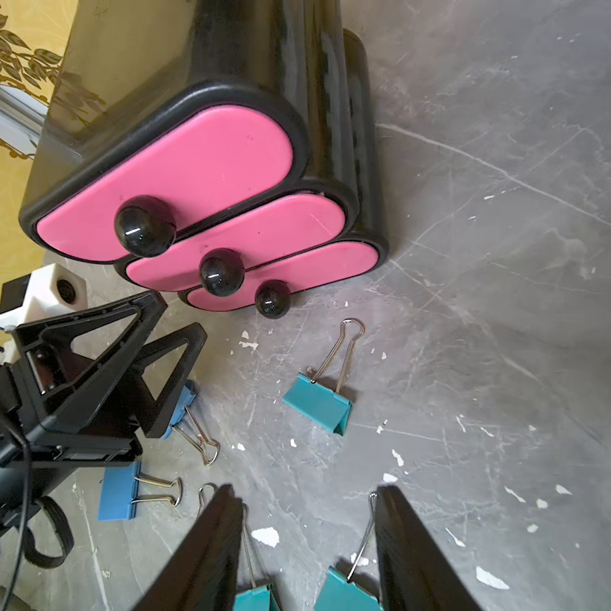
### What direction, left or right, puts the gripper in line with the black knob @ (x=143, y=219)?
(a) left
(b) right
(a)

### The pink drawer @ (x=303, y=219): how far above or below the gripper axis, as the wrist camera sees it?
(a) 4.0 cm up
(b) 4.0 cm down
(a)

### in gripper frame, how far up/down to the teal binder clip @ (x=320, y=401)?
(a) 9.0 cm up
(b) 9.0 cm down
(b)

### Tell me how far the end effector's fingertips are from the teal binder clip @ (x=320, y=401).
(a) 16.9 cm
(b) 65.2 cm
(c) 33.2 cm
(a)

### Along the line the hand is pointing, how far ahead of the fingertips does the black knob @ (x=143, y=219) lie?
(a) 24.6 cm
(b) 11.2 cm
(b)

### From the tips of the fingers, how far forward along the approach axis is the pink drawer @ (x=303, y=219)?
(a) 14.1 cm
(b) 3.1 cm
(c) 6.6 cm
(a)

